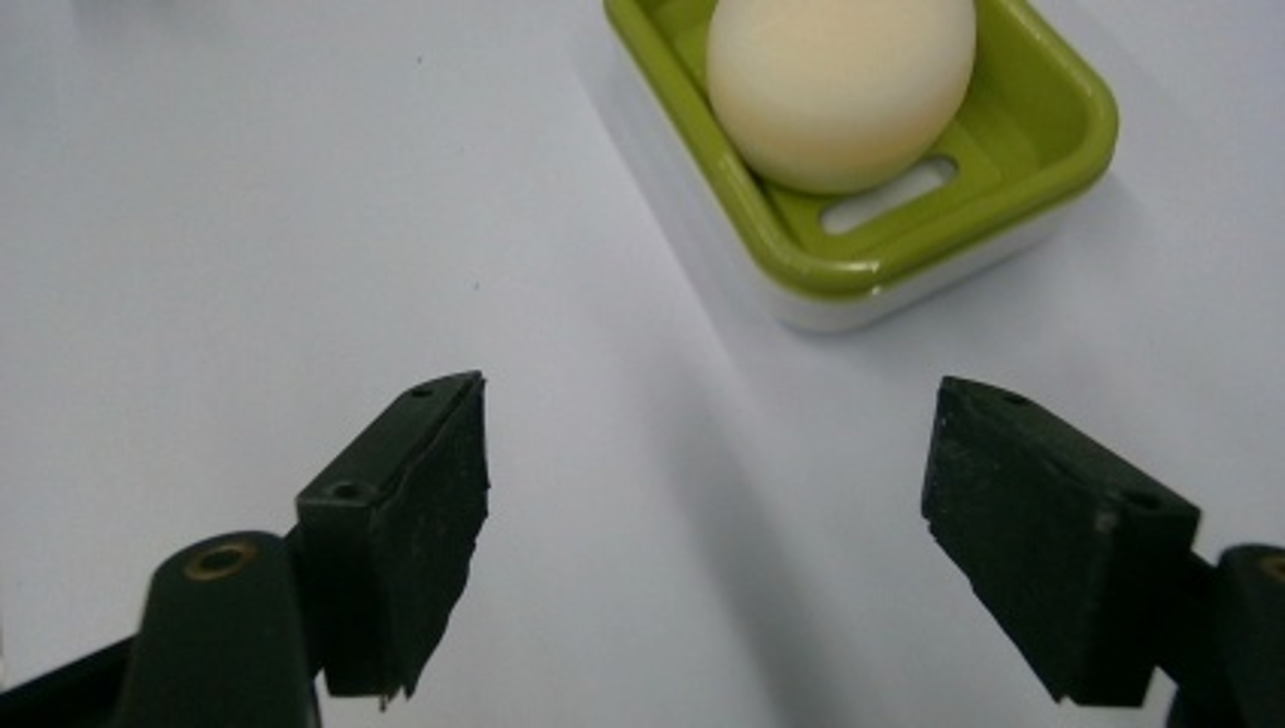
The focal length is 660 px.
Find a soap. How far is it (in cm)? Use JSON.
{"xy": [841, 83], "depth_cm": 15.4}
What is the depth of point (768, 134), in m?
0.163
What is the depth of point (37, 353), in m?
0.214
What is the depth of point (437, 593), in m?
0.075
